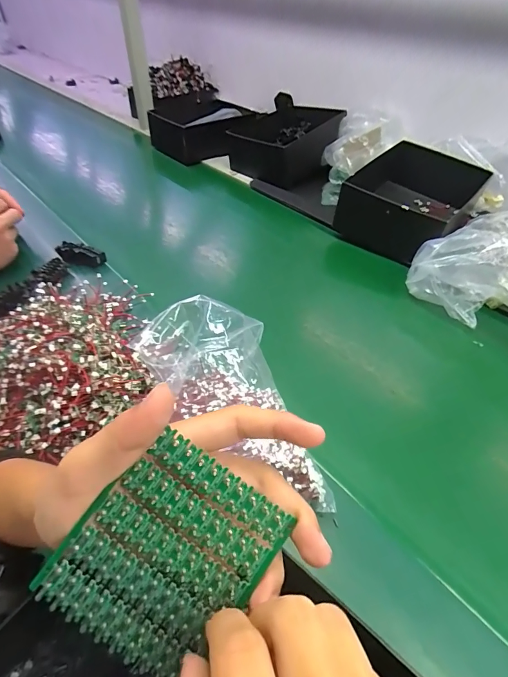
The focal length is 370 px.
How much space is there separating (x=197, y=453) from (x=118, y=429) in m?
0.038

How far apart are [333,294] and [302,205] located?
0.795 feet

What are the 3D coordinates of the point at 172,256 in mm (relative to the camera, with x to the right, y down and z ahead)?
(-270, -272, 1219)

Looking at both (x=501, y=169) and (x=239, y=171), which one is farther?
(x=239, y=171)

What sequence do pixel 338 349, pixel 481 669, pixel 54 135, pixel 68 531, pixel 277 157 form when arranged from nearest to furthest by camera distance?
pixel 68 531 < pixel 481 669 < pixel 338 349 < pixel 277 157 < pixel 54 135

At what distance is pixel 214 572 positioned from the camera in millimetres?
168

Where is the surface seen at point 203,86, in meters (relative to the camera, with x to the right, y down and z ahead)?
(-0.168, -0.836, 1.216)

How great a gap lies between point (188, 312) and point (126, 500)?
0.788 ft

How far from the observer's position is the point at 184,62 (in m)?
1.139

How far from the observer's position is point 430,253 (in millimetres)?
528

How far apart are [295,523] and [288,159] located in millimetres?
854

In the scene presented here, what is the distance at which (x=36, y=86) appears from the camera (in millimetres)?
1639

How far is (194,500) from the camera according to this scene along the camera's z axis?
170mm

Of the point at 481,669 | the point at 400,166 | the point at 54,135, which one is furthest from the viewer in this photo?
the point at 54,135

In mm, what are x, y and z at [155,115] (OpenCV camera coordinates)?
(-242, -548, 900)

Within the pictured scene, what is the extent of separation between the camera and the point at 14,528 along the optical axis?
20.5cm

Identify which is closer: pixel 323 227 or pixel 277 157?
pixel 323 227

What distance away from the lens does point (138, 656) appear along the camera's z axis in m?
0.159

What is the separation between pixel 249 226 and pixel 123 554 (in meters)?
0.725

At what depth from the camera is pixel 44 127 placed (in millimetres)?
1516

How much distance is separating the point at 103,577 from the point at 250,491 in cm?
7.4

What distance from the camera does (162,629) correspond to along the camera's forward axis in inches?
6.37

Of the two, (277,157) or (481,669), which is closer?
(481,669)
